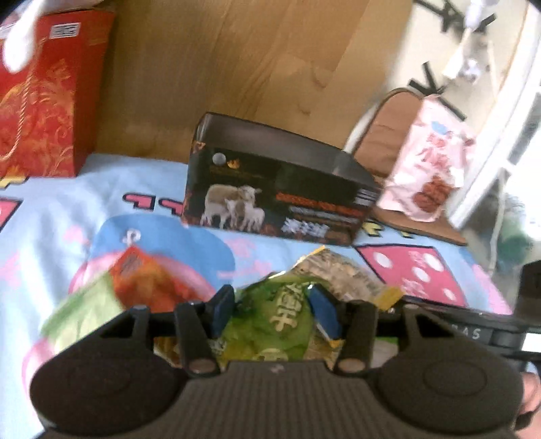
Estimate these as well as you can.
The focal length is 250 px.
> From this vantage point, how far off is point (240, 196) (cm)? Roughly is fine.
Approximately 22 cm
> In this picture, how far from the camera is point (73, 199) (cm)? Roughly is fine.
Approximately 19 cm
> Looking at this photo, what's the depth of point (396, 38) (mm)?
Approximately 287 mm
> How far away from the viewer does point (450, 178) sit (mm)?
Approximately 388 mm
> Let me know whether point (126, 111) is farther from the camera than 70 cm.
No
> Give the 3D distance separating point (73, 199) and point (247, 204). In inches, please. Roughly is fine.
Approximately 7 in
